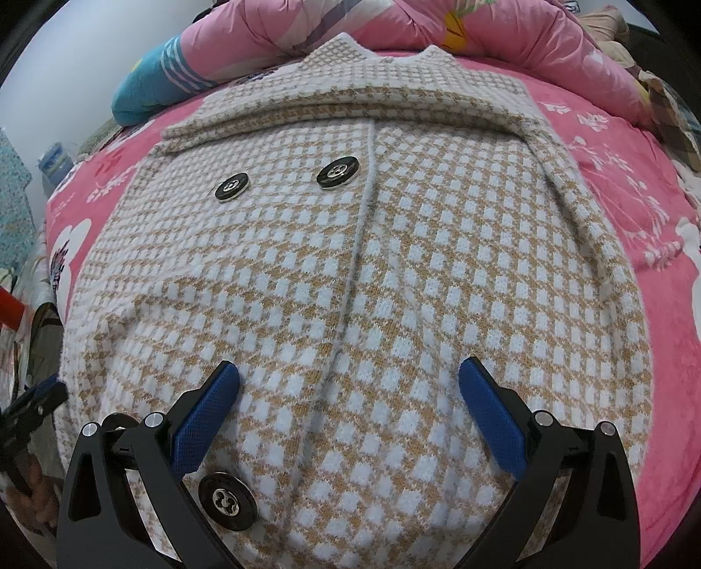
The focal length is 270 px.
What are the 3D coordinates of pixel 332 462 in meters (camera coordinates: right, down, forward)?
(-0.005, 0.064, 0.085)

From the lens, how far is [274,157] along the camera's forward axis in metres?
0.176

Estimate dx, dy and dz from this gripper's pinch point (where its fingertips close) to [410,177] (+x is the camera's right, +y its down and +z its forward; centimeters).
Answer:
(3.6, -10.1, 1.5)

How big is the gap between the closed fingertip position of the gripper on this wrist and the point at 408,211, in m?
0.082

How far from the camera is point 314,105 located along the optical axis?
0.183 meters

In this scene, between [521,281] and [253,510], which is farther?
[521,281]

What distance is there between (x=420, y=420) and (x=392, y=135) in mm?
176

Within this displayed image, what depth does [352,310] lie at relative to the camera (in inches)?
4.31

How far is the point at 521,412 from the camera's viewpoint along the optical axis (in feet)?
0.215

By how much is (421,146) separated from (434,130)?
1.04 inches

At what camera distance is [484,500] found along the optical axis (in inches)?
2.62

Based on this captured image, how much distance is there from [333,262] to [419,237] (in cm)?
4.2

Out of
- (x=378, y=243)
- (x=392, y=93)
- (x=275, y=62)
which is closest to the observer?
(x=378, y=243)

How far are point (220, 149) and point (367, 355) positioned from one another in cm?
23.2

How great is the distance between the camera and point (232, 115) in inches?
7.78

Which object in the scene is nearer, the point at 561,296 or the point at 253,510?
the point at 253,510

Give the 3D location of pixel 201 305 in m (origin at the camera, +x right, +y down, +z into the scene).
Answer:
(-0.071, 0.008, 0.119)

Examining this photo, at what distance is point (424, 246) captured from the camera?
0.120m

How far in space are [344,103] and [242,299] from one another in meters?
0.170

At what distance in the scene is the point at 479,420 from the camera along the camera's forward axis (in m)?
0.081

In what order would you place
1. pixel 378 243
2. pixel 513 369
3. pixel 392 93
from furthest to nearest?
pixel 392 93, pixel 378 243, pixel 513 369

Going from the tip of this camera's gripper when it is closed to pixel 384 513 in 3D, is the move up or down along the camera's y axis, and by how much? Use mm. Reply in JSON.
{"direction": "down", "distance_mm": 44}

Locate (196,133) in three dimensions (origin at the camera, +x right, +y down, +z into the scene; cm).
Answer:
(-16.2, -16.8, 22.2)

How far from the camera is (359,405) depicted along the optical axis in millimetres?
93

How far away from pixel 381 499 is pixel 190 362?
0.099 m

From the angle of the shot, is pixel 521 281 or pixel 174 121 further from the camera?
pixel 174 121

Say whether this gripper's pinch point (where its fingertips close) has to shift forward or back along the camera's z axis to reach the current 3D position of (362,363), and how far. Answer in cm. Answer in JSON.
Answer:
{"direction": "back", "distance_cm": 3.0}
